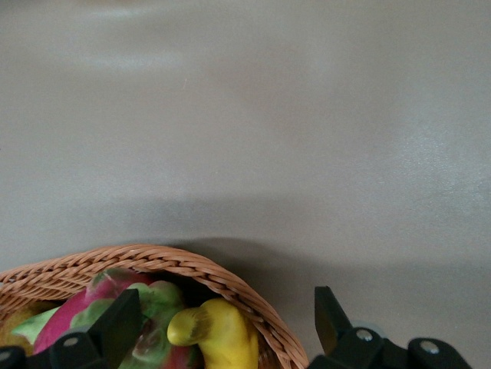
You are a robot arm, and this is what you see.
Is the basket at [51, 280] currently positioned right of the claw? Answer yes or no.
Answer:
No.
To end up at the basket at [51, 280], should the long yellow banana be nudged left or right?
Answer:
left
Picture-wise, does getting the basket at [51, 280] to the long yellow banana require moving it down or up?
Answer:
down
